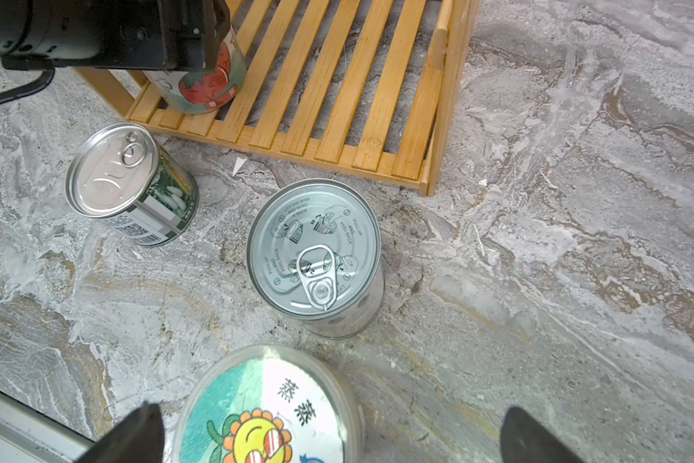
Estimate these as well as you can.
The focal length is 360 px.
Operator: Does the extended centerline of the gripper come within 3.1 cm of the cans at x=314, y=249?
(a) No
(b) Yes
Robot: b
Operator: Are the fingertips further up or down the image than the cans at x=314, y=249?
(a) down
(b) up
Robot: a
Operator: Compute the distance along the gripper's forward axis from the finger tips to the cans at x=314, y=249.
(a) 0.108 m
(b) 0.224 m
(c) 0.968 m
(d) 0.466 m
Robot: a
